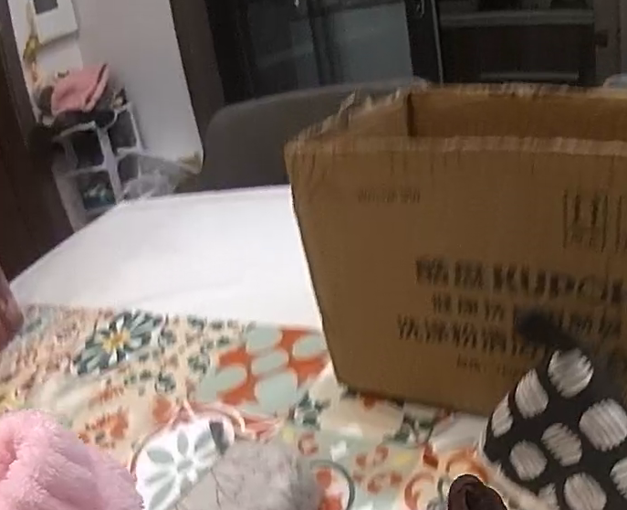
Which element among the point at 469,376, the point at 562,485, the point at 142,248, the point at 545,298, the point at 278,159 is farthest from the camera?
the point at 278,159

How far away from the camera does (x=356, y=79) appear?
166.6 centimetres

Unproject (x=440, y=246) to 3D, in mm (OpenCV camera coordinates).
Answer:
(55, -4, 245)

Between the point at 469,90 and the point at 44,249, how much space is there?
204.4 centimetres

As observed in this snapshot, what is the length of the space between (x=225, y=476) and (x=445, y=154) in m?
0.196

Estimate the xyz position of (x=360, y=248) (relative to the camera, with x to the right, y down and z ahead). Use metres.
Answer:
(0.022, -0.003, 0.271)

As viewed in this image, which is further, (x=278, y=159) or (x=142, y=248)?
(x=278, y=159)

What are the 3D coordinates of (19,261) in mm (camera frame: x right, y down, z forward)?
(-1134, -44, 1955)

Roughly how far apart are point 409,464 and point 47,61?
2.188m

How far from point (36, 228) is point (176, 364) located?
185.5 centimetres

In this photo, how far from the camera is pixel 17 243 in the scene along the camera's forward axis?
193.9 centimetres

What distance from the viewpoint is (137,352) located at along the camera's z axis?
460mm

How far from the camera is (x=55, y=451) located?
0.136m

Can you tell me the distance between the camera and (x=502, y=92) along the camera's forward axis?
337mm

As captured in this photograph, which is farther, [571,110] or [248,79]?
[248,79]

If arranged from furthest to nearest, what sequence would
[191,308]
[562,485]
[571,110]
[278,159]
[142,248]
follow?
[278,159]
[142,248]
[191,308]
[571,110]
[562,485]

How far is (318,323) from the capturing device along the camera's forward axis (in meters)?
0.418

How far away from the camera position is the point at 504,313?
0.790 ft

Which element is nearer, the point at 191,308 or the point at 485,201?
the point at 485,201

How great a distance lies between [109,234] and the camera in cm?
80.6

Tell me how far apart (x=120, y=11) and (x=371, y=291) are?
1.966m

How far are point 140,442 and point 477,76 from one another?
10.815 feet

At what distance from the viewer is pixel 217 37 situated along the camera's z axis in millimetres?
1815
